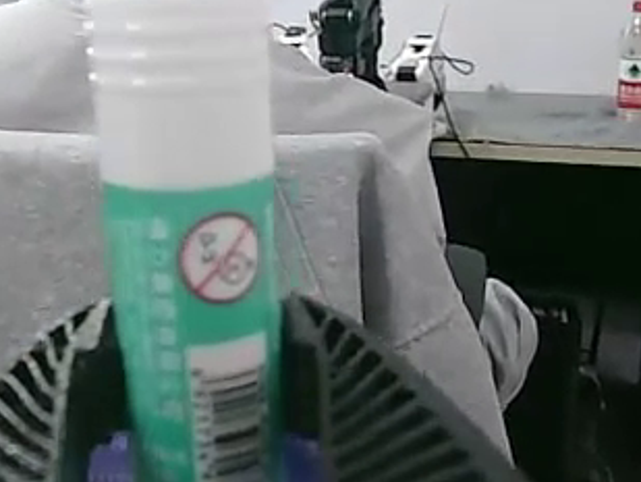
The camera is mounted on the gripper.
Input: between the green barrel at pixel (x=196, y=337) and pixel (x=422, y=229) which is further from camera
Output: pixel (x=422, y=229)
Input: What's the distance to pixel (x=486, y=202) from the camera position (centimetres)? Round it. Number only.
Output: 173
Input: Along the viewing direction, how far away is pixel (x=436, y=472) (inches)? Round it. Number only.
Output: 4
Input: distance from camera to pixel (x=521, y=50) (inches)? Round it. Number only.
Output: 73
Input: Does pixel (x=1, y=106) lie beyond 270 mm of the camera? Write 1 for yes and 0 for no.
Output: 1
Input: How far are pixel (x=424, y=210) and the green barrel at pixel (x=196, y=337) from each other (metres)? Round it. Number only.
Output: 0.48
